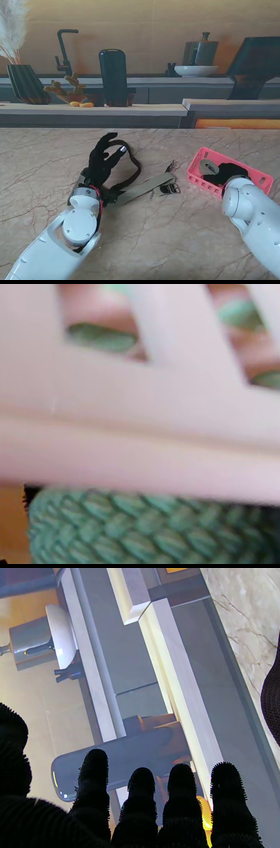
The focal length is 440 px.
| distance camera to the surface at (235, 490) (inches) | 2 |
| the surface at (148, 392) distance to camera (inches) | 2 |
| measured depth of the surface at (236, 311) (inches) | 3 |
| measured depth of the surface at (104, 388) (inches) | 2 |
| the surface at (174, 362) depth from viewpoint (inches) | 2 |
